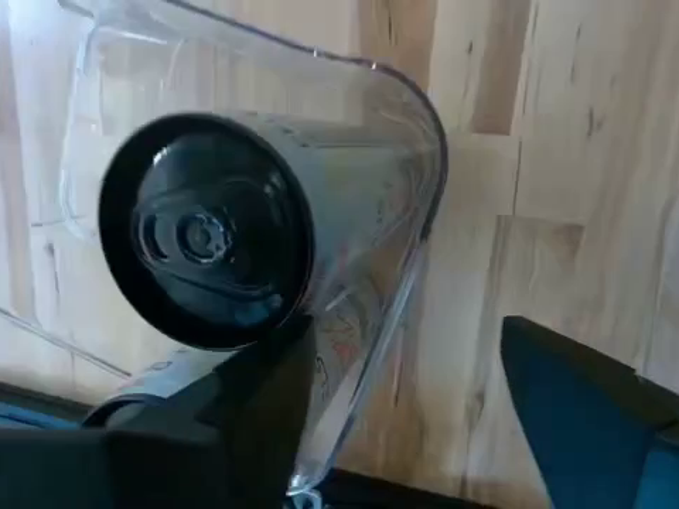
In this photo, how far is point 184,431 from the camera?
0.189ft

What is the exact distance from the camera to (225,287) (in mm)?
98

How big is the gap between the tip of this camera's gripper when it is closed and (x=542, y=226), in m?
0.156

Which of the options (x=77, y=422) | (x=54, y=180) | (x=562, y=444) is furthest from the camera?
(x=77, y=422)

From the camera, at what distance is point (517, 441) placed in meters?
0.264

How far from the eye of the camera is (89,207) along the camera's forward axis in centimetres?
31.8

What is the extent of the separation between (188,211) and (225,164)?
0.46 inches

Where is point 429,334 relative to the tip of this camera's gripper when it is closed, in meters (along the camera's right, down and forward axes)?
(0.034, 0.027, 0.157)

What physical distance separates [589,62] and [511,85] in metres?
0.036

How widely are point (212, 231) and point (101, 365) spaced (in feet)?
1.018

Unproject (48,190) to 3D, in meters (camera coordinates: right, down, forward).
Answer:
(-0.197, -0.044, 0.325)

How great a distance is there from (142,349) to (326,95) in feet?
0.719

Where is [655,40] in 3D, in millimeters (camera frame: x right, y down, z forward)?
(145, -98, 198)

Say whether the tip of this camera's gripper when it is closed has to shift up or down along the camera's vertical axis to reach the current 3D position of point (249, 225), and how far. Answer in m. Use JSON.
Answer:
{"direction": "up", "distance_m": 0.026}

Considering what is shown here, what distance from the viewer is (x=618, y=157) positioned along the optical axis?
0.214 meters

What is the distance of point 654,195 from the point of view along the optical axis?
212 mm

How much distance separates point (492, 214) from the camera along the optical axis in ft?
0.782

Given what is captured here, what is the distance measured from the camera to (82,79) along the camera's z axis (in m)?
0.297

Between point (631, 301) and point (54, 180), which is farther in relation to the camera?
point (54, 180)

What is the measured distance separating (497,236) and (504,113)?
0.063 metres

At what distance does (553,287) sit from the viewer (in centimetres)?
23.7

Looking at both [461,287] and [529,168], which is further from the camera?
[461,287]

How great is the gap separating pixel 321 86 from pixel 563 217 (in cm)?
14.6

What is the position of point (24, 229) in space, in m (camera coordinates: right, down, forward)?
(-0.223, -0.018, 0.341)

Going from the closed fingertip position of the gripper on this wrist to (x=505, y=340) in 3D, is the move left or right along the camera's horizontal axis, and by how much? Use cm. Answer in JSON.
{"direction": "right", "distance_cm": 2.0}

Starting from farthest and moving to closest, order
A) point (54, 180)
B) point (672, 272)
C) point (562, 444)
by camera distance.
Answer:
point (54, 180)
point (672, 272)
point (562, 444)
